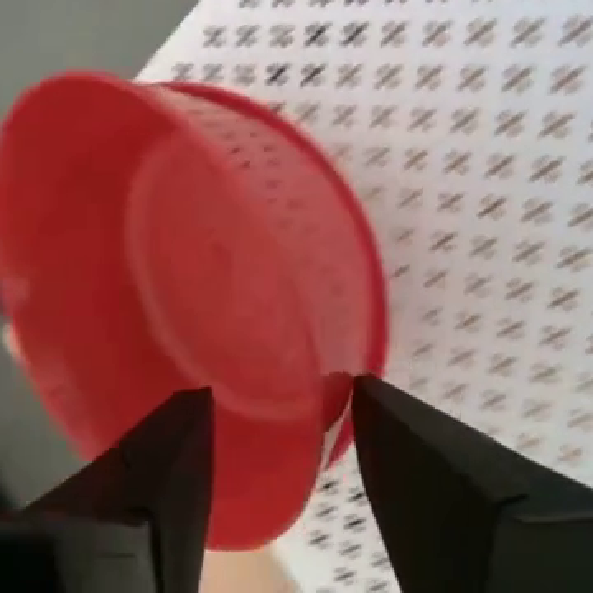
**What is the fingertip distance to the glossy red mini bowl @ (175,295)? Tell me briefly.**
Roughly 2.8 inches.

